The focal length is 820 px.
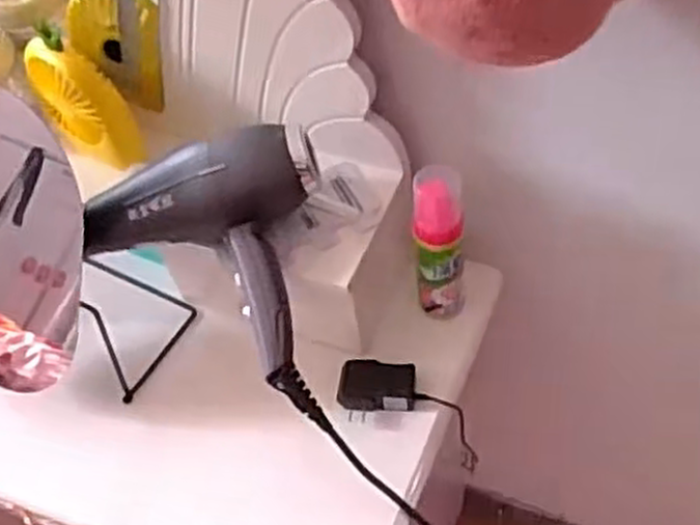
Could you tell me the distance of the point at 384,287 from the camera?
75.8 cm

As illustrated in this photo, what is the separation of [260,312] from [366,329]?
13.4cm

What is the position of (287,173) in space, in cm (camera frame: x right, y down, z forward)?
(-4.8, -7.0, 67.3)

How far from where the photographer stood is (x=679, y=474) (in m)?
1.385

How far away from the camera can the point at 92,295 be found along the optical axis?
77.3 cm

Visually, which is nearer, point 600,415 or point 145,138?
point 145,138

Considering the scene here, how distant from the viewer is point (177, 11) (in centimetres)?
69.0

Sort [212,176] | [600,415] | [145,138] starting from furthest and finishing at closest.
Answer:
[600,415]
[145,138]
[212,176]

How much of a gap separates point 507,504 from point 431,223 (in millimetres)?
668

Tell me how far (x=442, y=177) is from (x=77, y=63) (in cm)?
32.2

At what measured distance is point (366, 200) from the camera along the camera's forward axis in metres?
0.721

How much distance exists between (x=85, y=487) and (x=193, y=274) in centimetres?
23.7

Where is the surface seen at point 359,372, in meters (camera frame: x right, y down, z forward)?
(0.010, 0.099, 0.727)

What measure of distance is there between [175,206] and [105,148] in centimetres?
14.9

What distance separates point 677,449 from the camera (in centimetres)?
139.2

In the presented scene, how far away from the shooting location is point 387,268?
2.481 feet

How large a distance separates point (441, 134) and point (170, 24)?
244mm

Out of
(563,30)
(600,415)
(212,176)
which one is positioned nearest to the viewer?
(563,30)

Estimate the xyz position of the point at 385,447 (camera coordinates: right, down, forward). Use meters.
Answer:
(0.032, 0.161, 0.705)

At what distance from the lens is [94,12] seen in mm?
782

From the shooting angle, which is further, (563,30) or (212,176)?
(212,176)

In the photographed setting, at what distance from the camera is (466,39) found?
1.555 feet
